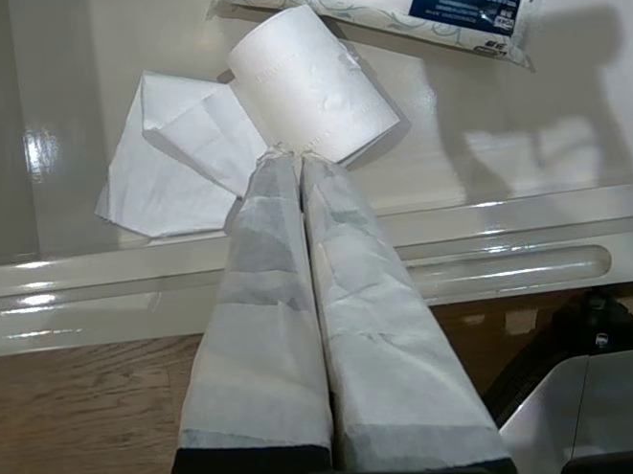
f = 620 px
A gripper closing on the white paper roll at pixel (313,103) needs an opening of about 78 mm.
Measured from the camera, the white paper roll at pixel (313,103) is 391 mm away.
